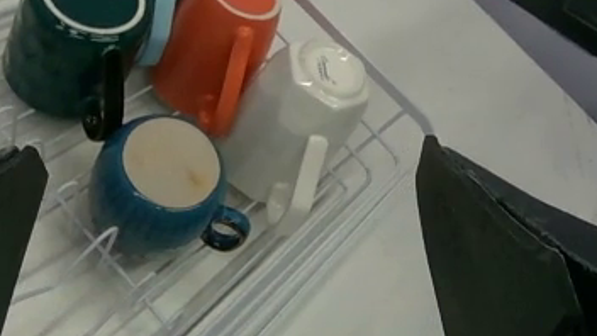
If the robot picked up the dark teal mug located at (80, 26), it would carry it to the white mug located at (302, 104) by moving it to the right in the frame.
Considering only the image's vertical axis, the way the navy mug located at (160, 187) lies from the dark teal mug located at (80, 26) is down.
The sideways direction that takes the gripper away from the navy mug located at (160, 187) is right.
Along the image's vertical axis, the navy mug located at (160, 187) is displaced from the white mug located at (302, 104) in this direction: down.
